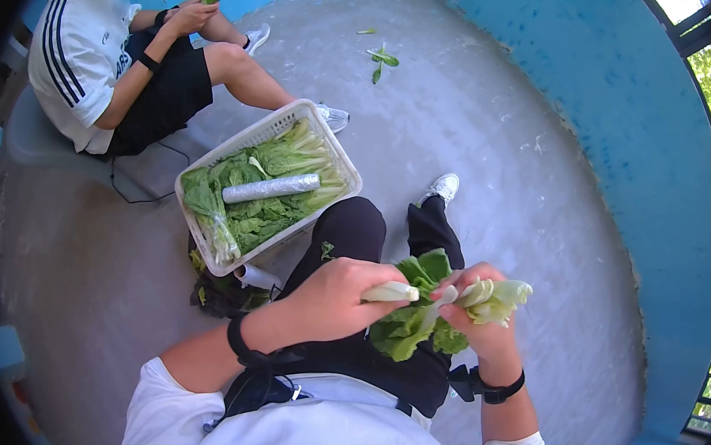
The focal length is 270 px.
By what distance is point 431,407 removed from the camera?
0.433m

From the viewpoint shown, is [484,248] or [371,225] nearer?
[371,225]

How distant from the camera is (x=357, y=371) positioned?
0.411 metres

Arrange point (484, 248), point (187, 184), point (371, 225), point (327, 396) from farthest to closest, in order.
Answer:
point (484, 248)
point (187, 184)
point (371, 225)
point (327, 396)

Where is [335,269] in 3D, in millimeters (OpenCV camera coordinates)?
(-20, 47, 262)

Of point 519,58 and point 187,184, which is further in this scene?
point 519,58

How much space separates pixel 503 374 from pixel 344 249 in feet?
1.101

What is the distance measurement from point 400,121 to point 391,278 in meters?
0.999

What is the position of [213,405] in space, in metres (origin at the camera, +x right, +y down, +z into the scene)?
(-0.188, 0.237, 0.246)

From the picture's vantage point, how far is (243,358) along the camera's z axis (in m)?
0.255

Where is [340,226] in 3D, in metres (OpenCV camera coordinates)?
(-0.029, 0.008, 0.502)

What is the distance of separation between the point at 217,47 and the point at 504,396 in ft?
3.002

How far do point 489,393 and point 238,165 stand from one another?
86.2 centimetres

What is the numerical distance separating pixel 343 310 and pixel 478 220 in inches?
39.23

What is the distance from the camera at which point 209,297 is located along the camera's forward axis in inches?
34.64

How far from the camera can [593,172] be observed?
3.959ft

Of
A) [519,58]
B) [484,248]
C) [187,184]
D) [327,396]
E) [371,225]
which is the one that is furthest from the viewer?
[519,58]

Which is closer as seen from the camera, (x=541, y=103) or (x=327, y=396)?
(x=327, y=396)

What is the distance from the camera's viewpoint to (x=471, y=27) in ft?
4.020

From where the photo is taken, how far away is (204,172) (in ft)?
2.426

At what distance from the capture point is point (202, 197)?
68.9cm

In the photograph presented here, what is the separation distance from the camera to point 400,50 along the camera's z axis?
1.143 meters

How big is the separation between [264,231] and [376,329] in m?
0.515
